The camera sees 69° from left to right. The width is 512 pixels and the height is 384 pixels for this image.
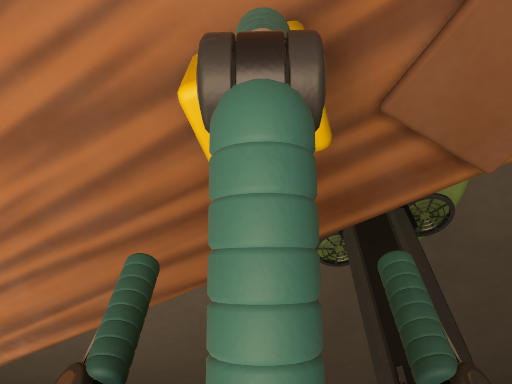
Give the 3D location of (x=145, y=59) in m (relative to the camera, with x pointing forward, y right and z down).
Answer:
(0.197, -0.058, -0.070)

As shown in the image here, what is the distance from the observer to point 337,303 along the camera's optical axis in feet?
5.00

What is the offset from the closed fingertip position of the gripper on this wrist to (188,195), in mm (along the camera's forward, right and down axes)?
(121, -50, -2)

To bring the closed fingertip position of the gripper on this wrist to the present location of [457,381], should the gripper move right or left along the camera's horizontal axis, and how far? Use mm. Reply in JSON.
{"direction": "right", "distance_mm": 53}

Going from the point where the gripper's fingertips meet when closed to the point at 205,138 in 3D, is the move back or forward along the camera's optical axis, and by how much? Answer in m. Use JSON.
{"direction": "forward", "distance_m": 0.036}

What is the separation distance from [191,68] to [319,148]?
0.227ft

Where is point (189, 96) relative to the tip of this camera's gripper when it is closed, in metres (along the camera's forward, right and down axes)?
(0.024, -0.032, -0.045)

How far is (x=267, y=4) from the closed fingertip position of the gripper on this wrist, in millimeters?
106

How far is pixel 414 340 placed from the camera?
11.7 centimetres

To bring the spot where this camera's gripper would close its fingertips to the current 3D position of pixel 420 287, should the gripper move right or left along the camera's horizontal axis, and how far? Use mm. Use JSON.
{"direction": "right", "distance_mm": 54}

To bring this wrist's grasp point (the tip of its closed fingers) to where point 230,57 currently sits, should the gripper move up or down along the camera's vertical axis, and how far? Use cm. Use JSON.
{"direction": "up", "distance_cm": 2.1}

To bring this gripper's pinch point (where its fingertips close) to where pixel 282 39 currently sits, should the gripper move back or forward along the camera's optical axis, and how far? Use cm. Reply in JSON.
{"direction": "back", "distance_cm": 8.6}

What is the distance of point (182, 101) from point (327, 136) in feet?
0.21

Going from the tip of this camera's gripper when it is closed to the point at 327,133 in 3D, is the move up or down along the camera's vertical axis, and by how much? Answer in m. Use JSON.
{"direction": "up", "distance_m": 0.031}

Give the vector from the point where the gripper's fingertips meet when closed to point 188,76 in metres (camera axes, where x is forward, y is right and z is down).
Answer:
(0.031, -0.033, -0.055)

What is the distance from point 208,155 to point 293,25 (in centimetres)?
7.2

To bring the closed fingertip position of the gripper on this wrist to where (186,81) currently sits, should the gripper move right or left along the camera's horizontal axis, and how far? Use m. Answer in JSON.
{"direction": "left", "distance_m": 0.033}

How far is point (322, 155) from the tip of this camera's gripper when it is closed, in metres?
0.11

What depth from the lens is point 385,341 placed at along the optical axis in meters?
0.65

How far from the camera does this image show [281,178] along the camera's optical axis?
0.04m
